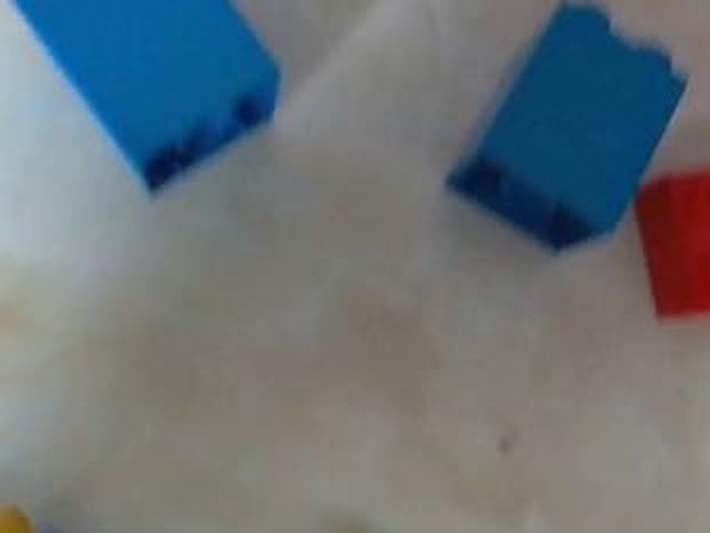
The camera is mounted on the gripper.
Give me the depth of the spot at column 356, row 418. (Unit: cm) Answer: Its depth is about 19.4 cm.
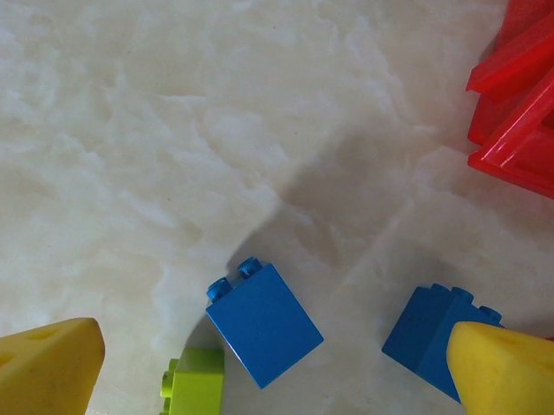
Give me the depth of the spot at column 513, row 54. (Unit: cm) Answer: Its depth is about 16.5 cm.
